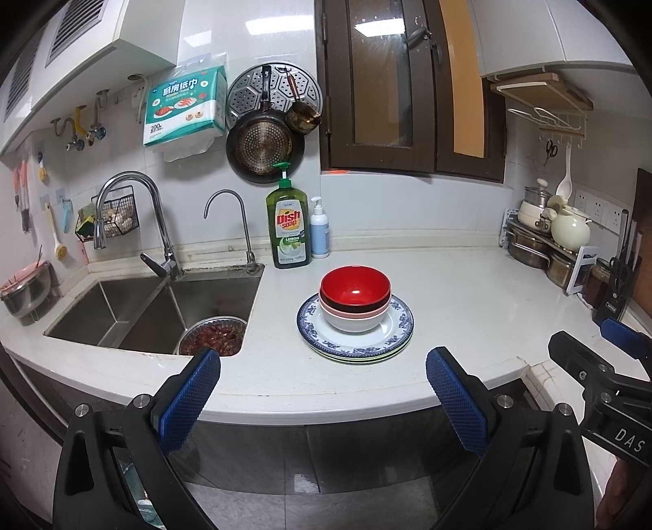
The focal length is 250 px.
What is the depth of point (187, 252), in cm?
76.9
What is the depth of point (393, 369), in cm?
37.1
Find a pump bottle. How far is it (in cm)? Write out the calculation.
Pixel: (318, 228)
Opposite edges: (318, 196), (321, 258)
Apparent span = √((321 − 318)² + (258 − 196)²) = 62 px
Actual span ≈ 18.4 cm
Distance from the camera = focal length × actual span ÷ apparent span = 250 × 18.4 ÷ 62 = 74.2 cm
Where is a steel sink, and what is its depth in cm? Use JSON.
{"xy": [155, 302], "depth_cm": 61.1}
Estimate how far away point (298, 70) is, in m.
0.53
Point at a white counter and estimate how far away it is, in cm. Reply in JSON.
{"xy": [468, 294], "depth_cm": 54.9}
